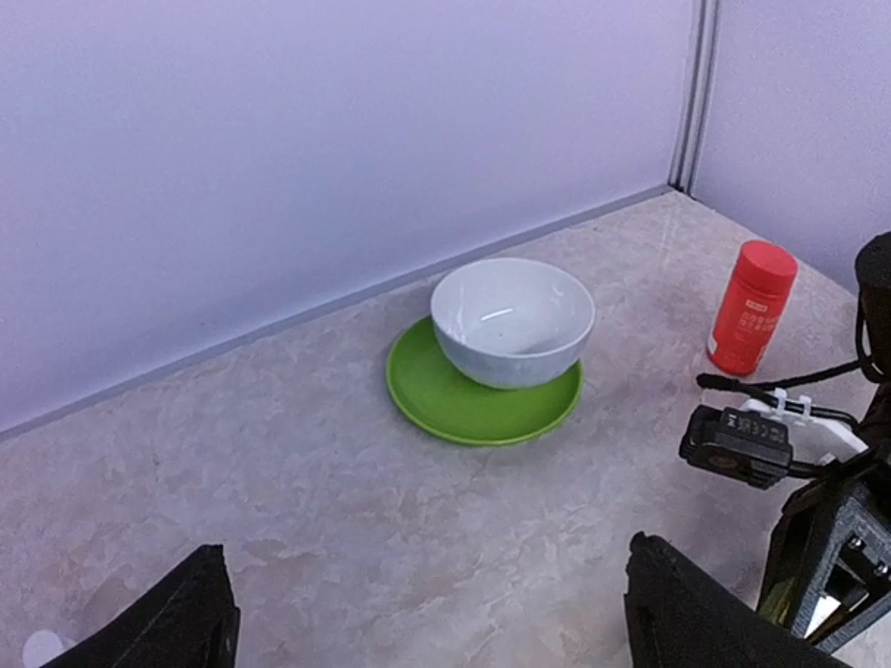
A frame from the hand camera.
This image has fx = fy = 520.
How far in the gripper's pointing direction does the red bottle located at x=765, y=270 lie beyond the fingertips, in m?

It's 0.251 m.

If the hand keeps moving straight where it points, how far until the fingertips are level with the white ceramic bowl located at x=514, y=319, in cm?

30.6 cm ahead.

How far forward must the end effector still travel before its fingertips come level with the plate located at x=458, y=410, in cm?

It's 24.6 cm.

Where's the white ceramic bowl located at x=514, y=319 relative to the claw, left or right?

My answer: right.

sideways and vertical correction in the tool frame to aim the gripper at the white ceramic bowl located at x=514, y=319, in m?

Move the gripper 0.074 m to the right and 0.096 m down.

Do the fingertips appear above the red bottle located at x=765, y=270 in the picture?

No.

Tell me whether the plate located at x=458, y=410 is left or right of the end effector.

Easy: right.

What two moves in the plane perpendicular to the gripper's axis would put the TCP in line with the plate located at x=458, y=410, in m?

The sideways and vertical offset from the gripper's axis to the plate located at x=458, y=410 is 0.026 m to the right and 0.141 m down.

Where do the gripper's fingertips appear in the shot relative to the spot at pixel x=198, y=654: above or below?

The gripper's fingertips appear above the spot at pixel x=198, y=654 in the shot.

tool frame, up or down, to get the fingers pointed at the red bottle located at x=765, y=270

In gripper coordinates, the vertical direction toward the red bottle located at x=765, y=270 is down.

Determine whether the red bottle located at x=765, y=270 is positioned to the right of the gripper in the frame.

yes

